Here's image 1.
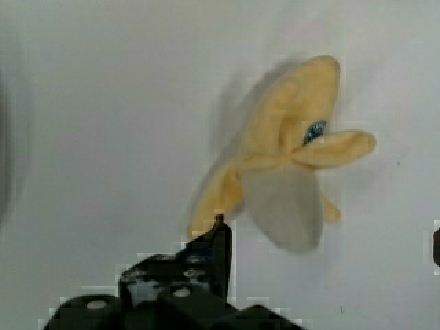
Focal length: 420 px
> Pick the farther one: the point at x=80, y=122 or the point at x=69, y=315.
the point at x=80, y=122
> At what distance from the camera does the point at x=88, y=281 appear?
About 0.257 m.
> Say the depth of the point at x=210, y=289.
About 0.109 m.
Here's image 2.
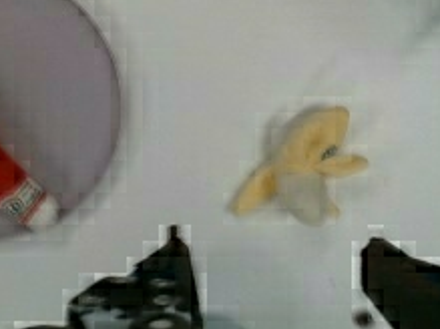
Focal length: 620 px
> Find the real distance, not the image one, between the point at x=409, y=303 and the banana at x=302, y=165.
The distance is about 0.419 m.
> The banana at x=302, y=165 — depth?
Depth: 0.571 m.
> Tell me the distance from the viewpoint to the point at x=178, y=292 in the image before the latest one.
Estimated at 0.102 m.
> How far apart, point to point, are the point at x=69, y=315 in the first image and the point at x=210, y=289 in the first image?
Roughly 0.033 m.
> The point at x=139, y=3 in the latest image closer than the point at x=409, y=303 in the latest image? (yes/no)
No.
